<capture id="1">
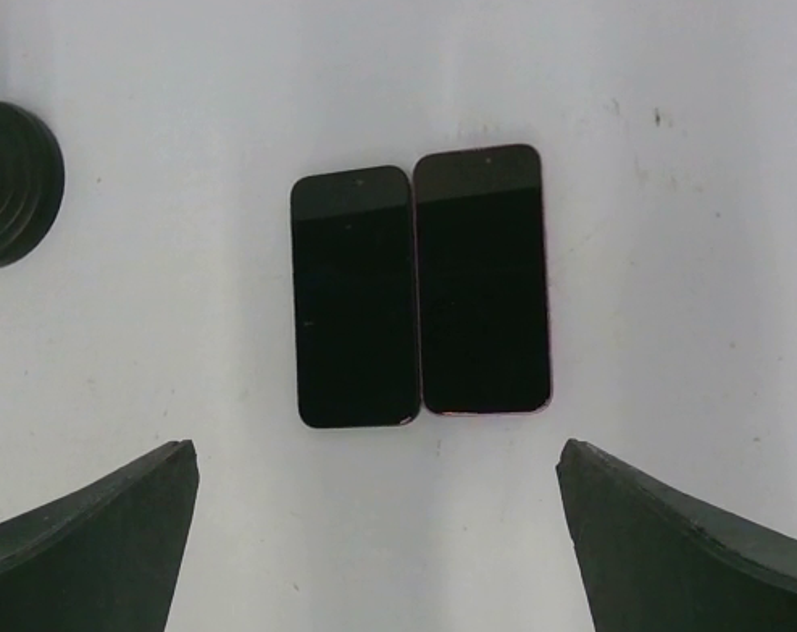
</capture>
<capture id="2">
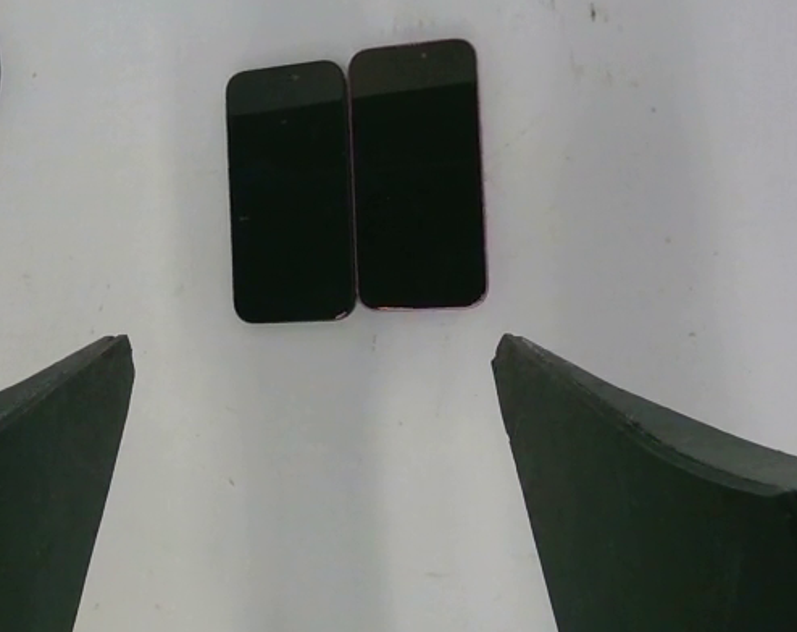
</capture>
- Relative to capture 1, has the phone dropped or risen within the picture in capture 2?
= risen
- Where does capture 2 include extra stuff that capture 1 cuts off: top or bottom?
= bottom
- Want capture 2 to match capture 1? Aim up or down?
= up
